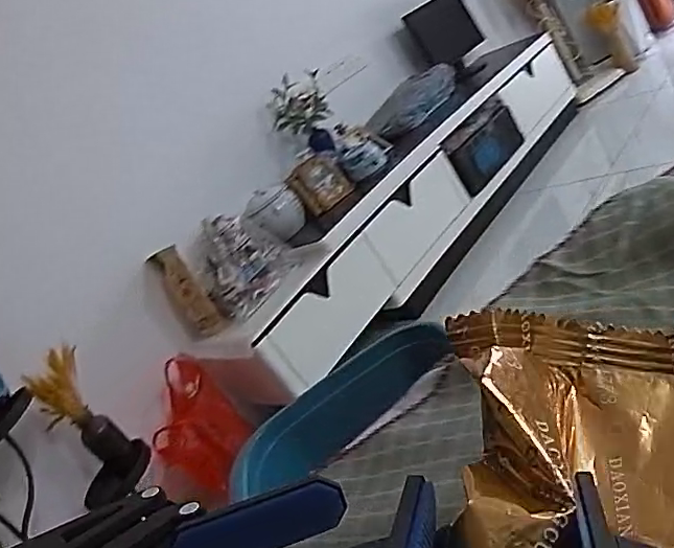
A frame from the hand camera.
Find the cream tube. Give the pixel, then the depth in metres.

This image doesn't seem to have a cream tube in it.

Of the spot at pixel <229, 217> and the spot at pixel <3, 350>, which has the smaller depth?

the spot at pixel <3, 350>

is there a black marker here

no

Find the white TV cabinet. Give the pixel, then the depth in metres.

<401, 229>, 2.0 meters

